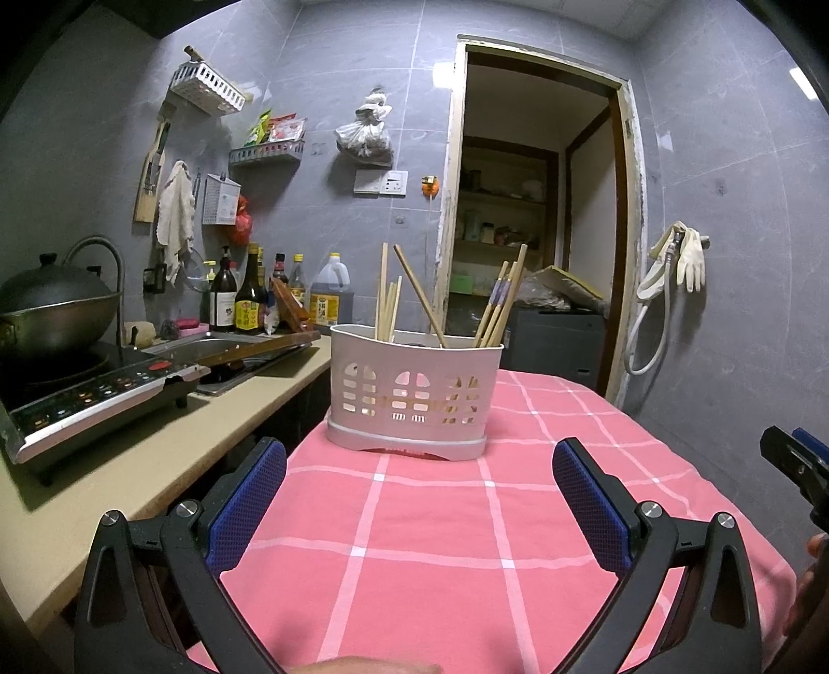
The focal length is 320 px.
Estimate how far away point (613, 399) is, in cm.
104.9
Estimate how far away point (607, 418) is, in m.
0.466
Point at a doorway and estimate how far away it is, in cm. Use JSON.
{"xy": [548, 169], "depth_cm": 197.3}
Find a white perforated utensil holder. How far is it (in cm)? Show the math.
Position in the image: (424, 398)
Edges: (331, 384), (490, 401)
Span in pixels = √((490 - 331)² + (401 - 384)²) = 160 px
Physical span ≈ 17.5 cm
Distance = focal length × physical span / span in pixels = 320 × 17.5 / 160 = 35.0 cm
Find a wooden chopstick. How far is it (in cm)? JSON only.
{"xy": [493, 296], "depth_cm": 37.7}
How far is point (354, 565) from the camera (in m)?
0.175
